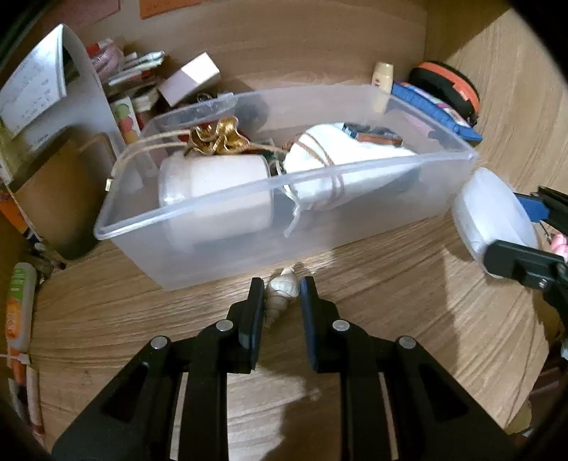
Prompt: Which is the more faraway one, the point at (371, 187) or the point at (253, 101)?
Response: Comparing the point at (371, 187) with the point at (253, 101), the object at greater depth is the point at (253, 101).

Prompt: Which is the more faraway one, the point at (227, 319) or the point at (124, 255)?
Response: Comparing the point at (227, 319) with the point at (124, 255), the object at greater depth is the point at (124, 255).

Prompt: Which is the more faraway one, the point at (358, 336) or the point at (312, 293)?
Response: Comparing the point at (358, 336) with the point at (312, 293), the object at greater depth is the point at (312, 293).

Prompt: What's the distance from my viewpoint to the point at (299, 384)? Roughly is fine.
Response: As far as I can tell, the point at (299, 384) is 10 centimetres from the camera.

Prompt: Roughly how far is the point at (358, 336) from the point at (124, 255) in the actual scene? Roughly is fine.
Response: From the point at (358, 336) to the point at (124, 255) it is 19 centimetres.

